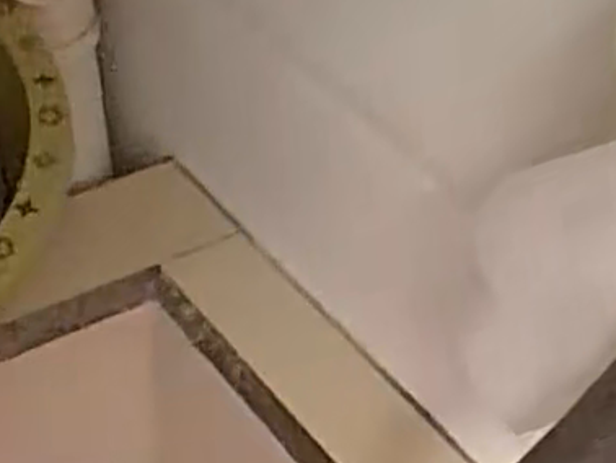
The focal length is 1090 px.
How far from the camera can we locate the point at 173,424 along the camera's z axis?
1.805 ft

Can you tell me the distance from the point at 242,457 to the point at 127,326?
0.089 metres

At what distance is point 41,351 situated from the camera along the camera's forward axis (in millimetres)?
550

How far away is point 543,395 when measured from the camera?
30.6 cm

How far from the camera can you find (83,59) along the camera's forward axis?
614 mm

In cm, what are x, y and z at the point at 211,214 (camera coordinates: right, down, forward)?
(-5.3, -0.9, 60.2)

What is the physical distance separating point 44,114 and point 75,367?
13.9 centimetres

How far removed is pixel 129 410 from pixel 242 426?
0.194 ft

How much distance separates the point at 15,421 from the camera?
0.540 metres

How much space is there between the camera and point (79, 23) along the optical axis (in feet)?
1.897

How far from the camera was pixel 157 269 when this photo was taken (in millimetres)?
572

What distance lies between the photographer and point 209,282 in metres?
0.587

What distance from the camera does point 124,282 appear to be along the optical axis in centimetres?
56.9

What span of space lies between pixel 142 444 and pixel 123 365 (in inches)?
1.61

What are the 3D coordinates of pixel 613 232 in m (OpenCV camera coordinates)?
(0.076, 0.000, 0.270)

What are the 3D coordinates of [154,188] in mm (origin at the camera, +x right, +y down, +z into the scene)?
(-86, -23, 622)
